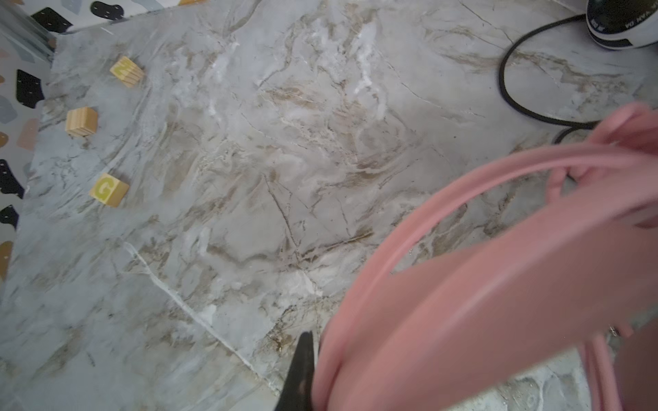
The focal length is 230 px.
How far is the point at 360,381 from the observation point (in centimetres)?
6.7

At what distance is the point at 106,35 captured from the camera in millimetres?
360

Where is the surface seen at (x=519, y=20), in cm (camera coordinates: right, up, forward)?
(23.9, 22.6, 28.5)

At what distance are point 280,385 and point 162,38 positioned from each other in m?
0.46

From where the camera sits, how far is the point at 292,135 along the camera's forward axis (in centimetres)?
28.0

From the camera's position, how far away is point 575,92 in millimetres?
254

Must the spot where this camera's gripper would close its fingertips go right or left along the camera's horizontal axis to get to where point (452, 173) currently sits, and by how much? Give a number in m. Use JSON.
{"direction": "right", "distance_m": 0.137}

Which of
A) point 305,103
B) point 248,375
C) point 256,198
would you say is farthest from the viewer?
point 305,103

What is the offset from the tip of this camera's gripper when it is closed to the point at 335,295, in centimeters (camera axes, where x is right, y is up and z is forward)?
(1.2, -2.3, 13.6)

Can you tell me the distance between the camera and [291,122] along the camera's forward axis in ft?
0.93

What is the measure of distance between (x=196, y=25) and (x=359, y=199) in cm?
35.2

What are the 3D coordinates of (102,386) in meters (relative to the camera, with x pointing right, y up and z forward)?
(-0.226, -0.161, 0.234)

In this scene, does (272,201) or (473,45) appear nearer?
(272,201)

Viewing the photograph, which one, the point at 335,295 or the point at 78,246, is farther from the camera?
the point at 78,246

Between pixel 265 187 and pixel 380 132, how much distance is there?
0.479ft

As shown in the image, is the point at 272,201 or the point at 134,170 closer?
the point at 272,201

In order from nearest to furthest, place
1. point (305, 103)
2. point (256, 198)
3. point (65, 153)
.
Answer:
point (256, 198) < point (305, 103) < point (65, 153)

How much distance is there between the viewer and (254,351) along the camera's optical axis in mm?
226

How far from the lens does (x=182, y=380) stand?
227mm

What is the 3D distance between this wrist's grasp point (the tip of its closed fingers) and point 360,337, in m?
0.04

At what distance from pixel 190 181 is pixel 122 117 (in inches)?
5.87

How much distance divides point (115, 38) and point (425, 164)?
491 millimetres

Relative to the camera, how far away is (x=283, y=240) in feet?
0.82

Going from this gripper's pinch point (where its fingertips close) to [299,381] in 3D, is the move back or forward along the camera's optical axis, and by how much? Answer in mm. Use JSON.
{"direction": "back", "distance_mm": 27}

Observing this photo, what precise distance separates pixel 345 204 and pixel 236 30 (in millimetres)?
293

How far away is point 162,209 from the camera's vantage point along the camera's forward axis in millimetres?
275

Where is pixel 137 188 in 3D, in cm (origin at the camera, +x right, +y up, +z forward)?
(-23.1, 3.3, 28.6)
